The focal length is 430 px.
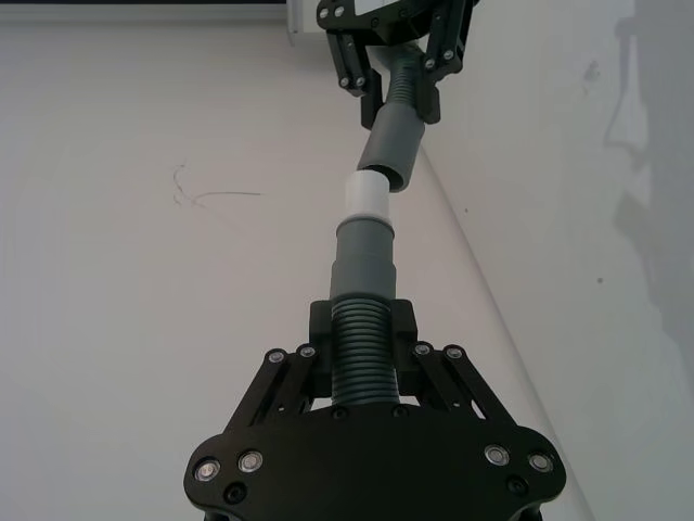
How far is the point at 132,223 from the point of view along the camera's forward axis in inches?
23.04

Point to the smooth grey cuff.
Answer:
(365, 255)

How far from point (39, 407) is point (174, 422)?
143 mm

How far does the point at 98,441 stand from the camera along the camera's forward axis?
0.436 metres

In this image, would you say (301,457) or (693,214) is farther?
(693,214)

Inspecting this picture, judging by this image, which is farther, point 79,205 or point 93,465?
point 79,205

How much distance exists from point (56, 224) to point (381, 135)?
0.543 meters

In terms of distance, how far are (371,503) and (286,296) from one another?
1.527ft

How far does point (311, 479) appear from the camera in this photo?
99 millimetres

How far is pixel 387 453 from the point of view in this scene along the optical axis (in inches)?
4.04

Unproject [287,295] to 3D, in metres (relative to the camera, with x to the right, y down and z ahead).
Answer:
(-0.075, 0.043, 0.553)

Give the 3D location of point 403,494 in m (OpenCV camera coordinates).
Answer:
(0.013, 0.052, 0.095)

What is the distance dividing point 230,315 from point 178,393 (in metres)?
0.107

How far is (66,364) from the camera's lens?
0.475m

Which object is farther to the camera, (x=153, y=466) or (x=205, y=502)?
(x=153, y=466)

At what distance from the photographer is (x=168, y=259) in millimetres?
559

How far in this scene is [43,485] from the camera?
0.411 m

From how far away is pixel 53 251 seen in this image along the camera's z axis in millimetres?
548
